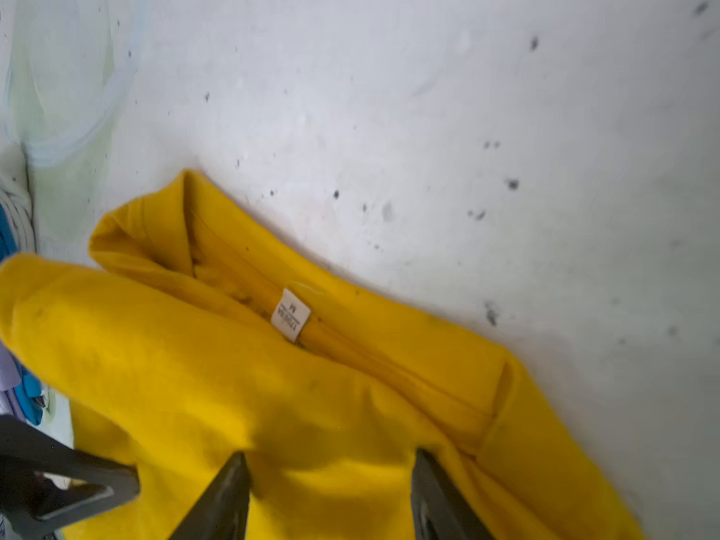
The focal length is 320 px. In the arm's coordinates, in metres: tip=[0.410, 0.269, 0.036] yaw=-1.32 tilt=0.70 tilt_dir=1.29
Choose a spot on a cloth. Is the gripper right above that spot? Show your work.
Cloth: at (388, 383)
Spot straight below the gripper: (327, 468)
Error right in the image: about 0.011 m
Error up in the image: about 0.022 m
Image right, in the arm's axes = (cos(yaw), sin(yaw)) = (cos(-1.32), sin(-1.32)) = (0.248, -0.969)
Image up, in the arm's axes = (-sin(yaw), cos(yaw)) = (0.969, 0.248)
Move = error right * image right + error up * image up = 0.011 * (0.248, -0.969) + 0.022 * (0.969, 0.248) = (0.024, -0.005) m
Goal = tip + move = (0.410, 0.269) + (0.024, -0.005) = (0.434, 0.264) m
Length of the move = sqrt(0.024^2 + (-0.005)^2) = 0.025 m
Lined up (within 0.02 m)? 0.025 >= 0.02, so no
